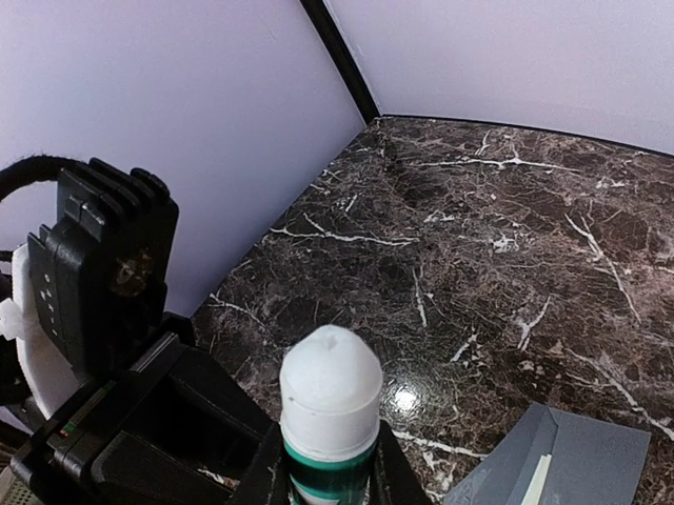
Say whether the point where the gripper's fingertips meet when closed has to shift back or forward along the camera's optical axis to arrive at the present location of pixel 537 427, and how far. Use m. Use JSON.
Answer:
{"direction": "forward", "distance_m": 0.167}

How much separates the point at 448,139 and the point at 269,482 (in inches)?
24.44

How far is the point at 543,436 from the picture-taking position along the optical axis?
0.253 metres

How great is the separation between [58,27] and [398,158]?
0.606 metres

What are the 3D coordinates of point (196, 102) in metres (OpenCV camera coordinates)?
(-0.221, -0.255, 0.547)

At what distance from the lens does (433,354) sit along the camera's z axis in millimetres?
363

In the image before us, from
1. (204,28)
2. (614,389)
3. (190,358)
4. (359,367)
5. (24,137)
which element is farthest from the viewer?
(204,28)

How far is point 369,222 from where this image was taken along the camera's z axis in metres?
0.545

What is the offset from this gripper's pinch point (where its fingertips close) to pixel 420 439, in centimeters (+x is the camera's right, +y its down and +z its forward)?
(9.0, 12.8, 21.6)

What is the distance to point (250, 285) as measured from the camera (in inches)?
22.73

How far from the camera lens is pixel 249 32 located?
1.854 ft

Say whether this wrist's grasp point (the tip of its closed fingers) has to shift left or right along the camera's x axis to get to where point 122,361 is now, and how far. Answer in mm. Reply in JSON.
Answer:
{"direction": "left", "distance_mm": 79}

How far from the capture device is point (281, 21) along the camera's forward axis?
1.969ft

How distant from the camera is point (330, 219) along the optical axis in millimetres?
595

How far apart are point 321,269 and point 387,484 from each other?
1.522ft

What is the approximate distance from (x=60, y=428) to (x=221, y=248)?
1.906 feet

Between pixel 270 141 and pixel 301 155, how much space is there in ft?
0.268

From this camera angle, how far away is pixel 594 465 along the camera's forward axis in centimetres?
21.2

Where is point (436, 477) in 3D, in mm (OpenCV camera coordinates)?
(101, 206, 279)

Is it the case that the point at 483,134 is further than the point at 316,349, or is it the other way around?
the point at 483,134

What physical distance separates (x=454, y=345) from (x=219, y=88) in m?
0.543

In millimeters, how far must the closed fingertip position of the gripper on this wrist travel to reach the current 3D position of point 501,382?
283

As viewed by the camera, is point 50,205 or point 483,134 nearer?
point 50,205

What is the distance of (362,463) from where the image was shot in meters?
0.074

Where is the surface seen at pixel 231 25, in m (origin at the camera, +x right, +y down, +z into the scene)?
(-0.170, -0.404, 0.539)

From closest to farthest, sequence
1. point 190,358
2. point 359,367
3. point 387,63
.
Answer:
point 359,367
point 190,358
point 387,63

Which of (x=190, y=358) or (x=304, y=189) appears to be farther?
(x=304, y=189)
